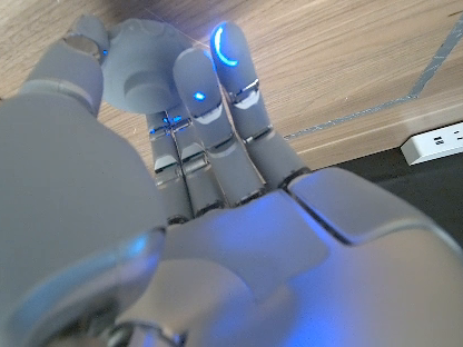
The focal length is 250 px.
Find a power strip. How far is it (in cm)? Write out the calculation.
Pixel: (452, 137)
Endpoints: (448, 126), (456, 153)
Apparent size = sqrt((456 - 448)^2 + (153 - 126)^2) = 28 px
Real size: about 5.4 cm
Distance = focal length * real size / apparent size = 250 * 5.4 / 28 = 48.2 cm
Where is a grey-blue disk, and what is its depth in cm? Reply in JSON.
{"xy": [139, 63], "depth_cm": 12.8}
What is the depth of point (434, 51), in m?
0.28
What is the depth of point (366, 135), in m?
0.47
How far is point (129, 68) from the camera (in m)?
0.13
